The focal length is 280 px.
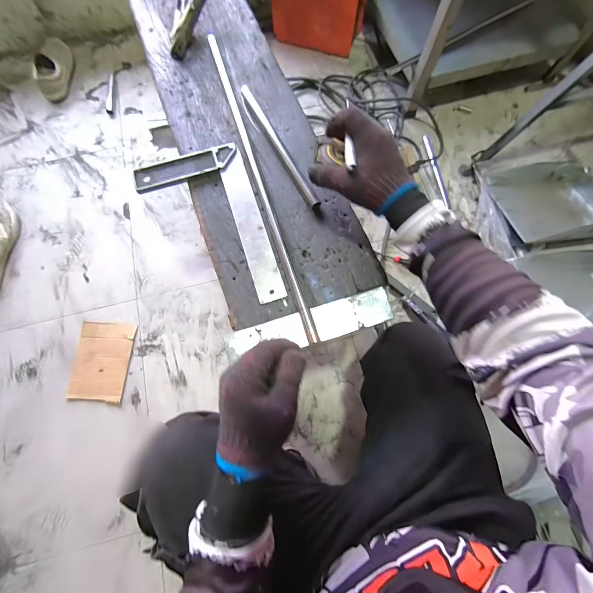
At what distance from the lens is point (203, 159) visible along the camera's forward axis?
0.49 metres

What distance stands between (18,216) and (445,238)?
4.031ft

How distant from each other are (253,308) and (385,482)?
0.31 metres

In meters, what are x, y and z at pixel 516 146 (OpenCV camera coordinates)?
(0.787, -0.534, 0.990)

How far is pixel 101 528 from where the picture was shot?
2.203 ft

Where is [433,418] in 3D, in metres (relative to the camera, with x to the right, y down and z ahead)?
(0.211, 0.188, 0.428)

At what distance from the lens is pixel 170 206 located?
36.53 inches

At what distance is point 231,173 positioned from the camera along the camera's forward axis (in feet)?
1.59

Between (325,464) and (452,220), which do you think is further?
(325,464)

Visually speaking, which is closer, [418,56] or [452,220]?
[452,220]

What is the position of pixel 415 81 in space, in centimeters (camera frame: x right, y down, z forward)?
(38.9, -70.1, 90.6)

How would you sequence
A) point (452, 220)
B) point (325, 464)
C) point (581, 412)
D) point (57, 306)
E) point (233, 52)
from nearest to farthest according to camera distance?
point (581, 412) < point (452, 220) < point (233, 52) < point (325, 464) < point (57, 306)

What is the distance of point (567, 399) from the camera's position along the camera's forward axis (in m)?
0.22

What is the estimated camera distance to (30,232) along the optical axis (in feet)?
2.92

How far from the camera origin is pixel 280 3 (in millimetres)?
1019

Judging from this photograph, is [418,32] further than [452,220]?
Yes

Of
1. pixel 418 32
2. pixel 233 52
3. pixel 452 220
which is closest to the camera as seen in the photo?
pixel 452 220

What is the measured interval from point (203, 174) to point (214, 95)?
0.620 ft

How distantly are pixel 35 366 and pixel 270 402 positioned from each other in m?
0.88

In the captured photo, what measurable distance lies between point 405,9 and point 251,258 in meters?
1.22

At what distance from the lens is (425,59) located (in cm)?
85.0

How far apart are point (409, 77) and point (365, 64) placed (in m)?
0.25

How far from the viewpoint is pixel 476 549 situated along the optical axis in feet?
0.98
